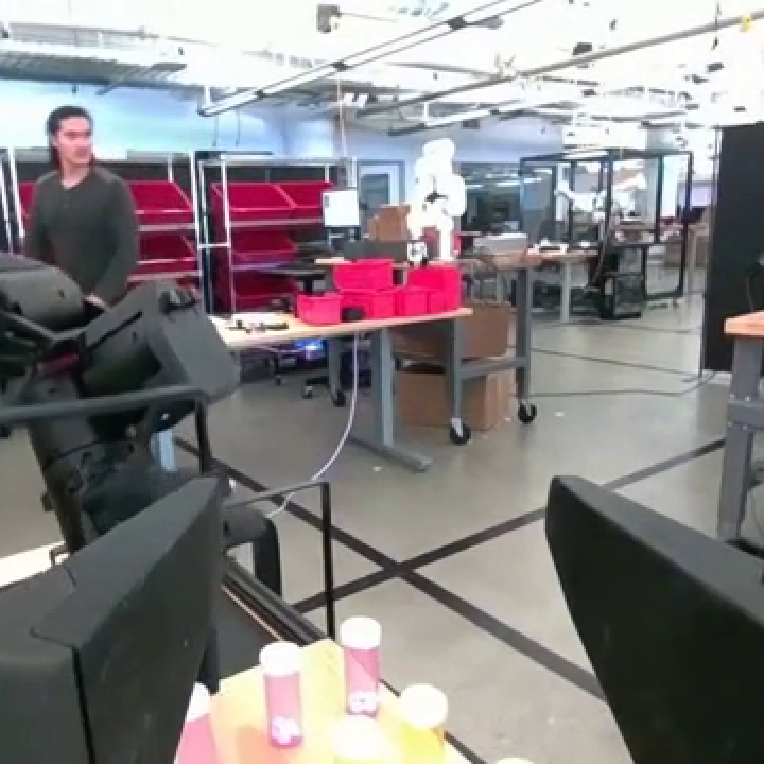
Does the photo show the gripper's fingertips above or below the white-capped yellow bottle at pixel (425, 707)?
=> In the photo, the gripper's fingertips are above the white-capped yellow bottle at pixel (425, 707).
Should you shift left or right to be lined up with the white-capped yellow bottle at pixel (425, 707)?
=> Right.
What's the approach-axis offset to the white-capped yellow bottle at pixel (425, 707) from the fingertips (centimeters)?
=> Something like 19.9 centimeters.
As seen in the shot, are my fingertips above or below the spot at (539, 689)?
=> The fingertips appear above the spot at (539, 689) in the shot.
